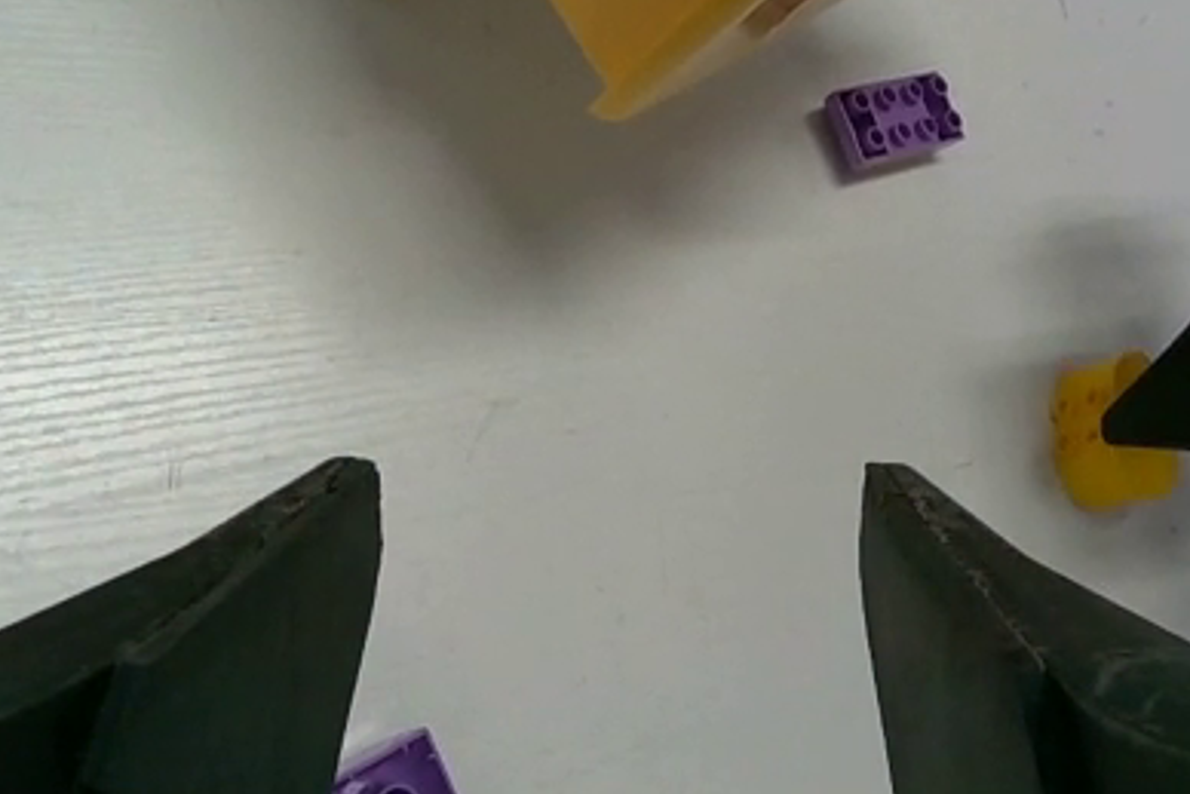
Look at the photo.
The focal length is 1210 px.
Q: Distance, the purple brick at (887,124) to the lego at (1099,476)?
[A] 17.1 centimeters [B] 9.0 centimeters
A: A
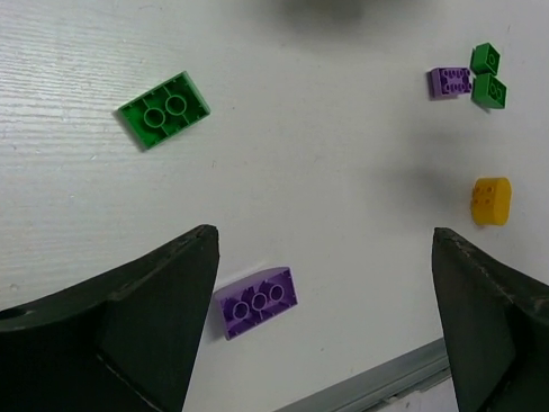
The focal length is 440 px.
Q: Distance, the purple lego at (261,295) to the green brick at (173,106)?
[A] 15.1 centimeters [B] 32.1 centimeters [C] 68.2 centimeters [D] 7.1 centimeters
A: A
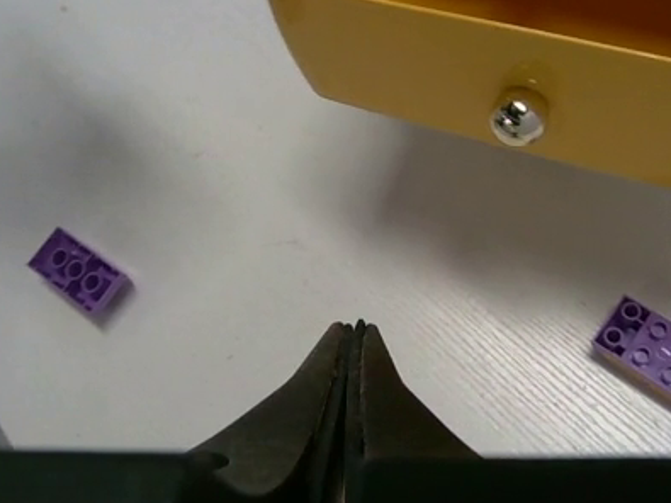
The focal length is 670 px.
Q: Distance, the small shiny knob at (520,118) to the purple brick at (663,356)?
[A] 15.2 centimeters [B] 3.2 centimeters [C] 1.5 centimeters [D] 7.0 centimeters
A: A
